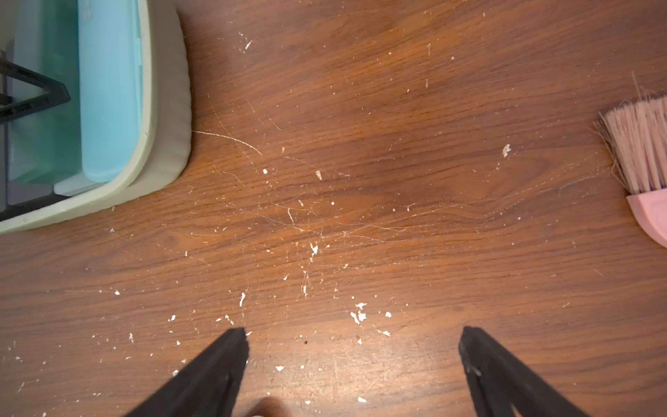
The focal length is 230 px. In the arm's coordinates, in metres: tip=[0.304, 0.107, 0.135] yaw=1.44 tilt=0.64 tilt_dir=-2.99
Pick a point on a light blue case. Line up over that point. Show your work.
Light blue case: pixel (109, 33)
Where the gripper would land: (369, 290)
Gap right in the picture ≈ -0.255 m
Gap up in the picture ≈ 0.233 m
Picture right, in the arm's axes = (cos(yaw), sin(yaw)) = (cos(1.44), sin(1.44)) = (0.130, 0.991)
Picture up, in the arm's axes = (-sin(yaw), cos(yaw)) = (-0.991, 0.130)
Move = gap right × picture right + gap up × picture up = -0.255 × (0.130, 0.991) + 0.233 × (-0.991, 0.130) = (-0.264, -0.222) m
Target = tip + move = (0.304, 0.107) + (-0.264, -0.222) = (0.040, -0.115) m
Length of the move = √((-0.264)² + (-0.222)²) = 0.345 m
Already lined up (within 0.02 m)? 0.345 ≥ 0.02, so no
